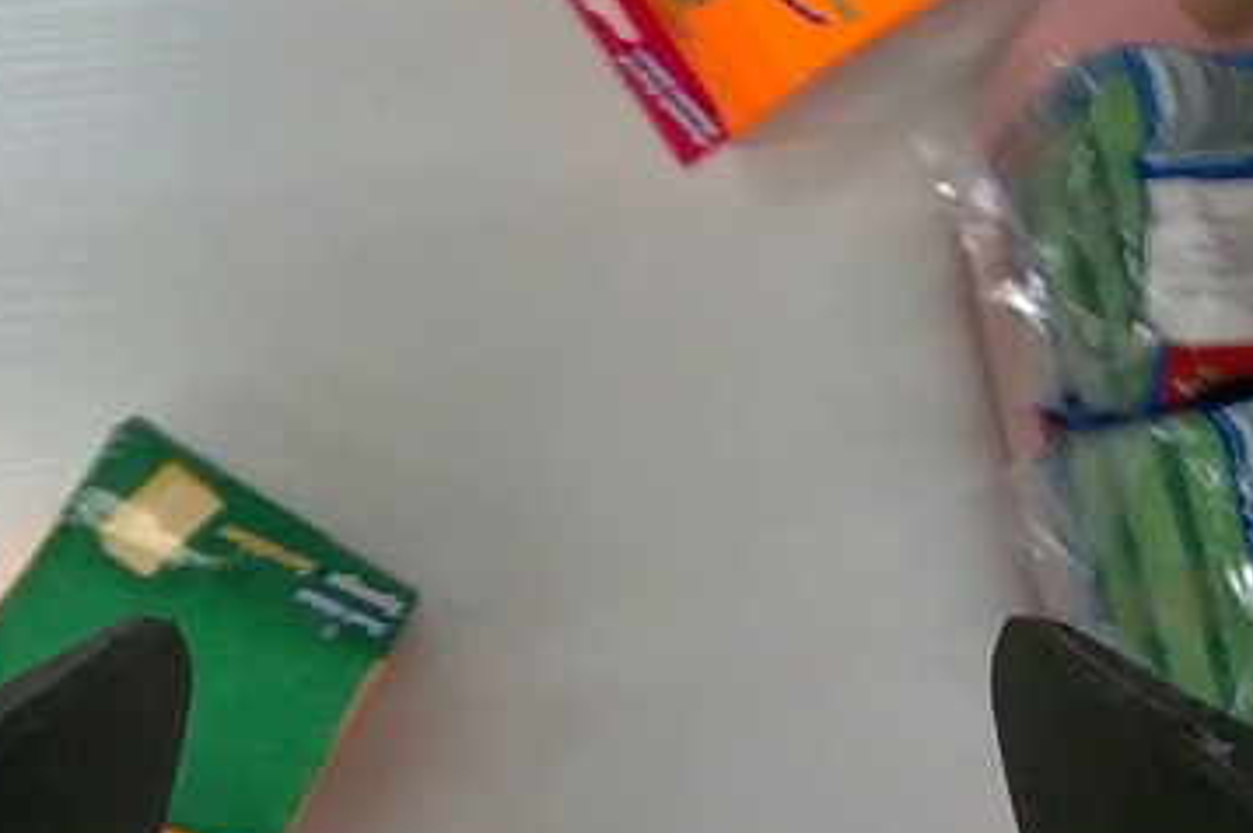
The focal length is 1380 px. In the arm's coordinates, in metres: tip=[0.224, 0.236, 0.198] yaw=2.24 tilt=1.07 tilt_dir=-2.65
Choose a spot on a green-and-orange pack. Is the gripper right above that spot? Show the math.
Green-and-orange pack: at (288, 617)
Going straight down, the gripper lands at: (384, 676)
Gap right in the picture ≈ -0.020 m
Gap up in the picture ≈ 0.011 m
Picture right, in the arm's axes = (cos(yaw), sin(yaw)) = (cos(2.24), sin(2.24)) = (-0.620, 0.784)
Picture up, in the arm's axes = (-sin(yaw), cos(yaw)) = (-0.784, -0.620)
Move = gap right × picture right + gap up × picture up = -0.020 × (-0.620, 0.784) + 0.011 × (-0.784, -0.620) = (0.004, -0.022) m
New position = tip + move = (0.224, 0.236) + (0.004, -0.022) = (0.228, 0.214) m
Distance to move = √(0.004² + (-0.022)²) = 0.022 m
Lined up (within 0.02 m)? 0.022 ≥ 0.02, so no
